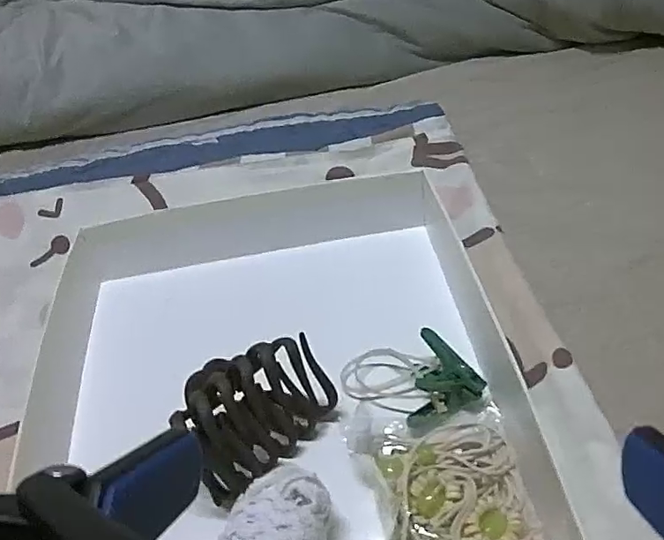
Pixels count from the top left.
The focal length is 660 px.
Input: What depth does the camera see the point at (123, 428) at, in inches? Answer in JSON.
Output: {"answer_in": 15.3}
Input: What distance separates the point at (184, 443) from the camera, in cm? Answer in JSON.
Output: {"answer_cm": 12.2}
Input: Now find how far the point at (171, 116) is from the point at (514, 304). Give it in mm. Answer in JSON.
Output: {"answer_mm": 476}
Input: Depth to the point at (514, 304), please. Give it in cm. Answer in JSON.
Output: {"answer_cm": 40.0}
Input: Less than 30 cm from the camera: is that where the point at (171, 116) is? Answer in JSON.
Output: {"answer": false}
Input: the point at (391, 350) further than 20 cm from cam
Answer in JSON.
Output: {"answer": true}
